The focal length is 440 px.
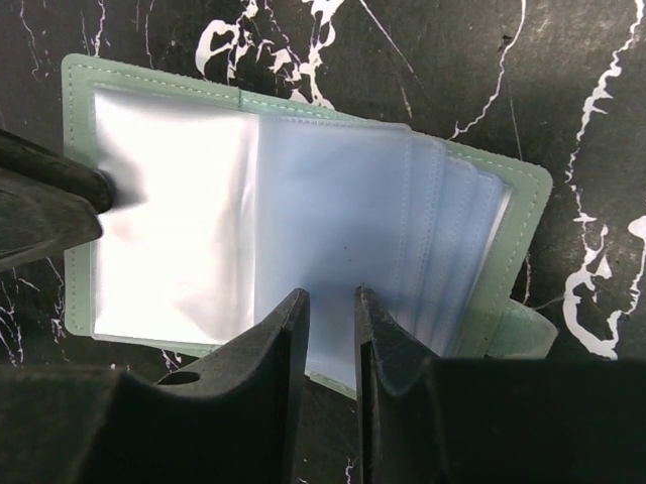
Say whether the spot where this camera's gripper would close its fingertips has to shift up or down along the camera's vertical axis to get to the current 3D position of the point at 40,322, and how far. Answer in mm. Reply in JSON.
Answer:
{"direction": "down", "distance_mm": 27}

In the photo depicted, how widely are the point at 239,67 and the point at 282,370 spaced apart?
10.7cm

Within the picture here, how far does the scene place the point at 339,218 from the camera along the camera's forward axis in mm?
139

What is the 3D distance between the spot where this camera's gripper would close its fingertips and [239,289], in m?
0.036

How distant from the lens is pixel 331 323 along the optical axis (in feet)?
0.508

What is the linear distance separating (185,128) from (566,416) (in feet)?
0.459

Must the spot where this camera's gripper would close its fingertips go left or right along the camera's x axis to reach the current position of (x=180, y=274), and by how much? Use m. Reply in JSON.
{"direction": "left", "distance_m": 0.054}

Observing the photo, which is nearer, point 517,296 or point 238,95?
point 517,296

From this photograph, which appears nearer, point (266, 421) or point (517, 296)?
point (266, 421)

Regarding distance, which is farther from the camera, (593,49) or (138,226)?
(138,226)

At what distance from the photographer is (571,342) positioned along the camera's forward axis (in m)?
0.130

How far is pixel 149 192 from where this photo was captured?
6.01 inches

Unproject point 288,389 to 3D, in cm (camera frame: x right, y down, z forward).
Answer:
(-0.9, 3.9, 11.5)

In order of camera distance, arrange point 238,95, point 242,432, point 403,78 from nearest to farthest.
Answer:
point 242,432, point 403,78, point 238,95

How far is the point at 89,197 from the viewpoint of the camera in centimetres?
14.7

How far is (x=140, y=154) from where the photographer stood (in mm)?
148

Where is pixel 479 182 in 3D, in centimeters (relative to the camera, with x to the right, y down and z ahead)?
(4.6, -1.8, 12.5)

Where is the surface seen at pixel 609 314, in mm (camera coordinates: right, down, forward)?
(85, 21, 124)

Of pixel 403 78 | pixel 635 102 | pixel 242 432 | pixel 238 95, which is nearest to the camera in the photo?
pixel 242 432

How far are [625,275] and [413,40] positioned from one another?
0.301ft

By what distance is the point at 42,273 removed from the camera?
243 millimetres

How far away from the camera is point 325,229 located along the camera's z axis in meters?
0.142

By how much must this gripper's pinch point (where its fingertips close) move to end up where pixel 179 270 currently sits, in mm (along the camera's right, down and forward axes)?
(-54, -9, 13)

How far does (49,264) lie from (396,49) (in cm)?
20.9

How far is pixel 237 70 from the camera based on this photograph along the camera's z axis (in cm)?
15.6

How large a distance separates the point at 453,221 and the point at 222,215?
3.07 inches

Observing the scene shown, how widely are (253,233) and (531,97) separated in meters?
0.097
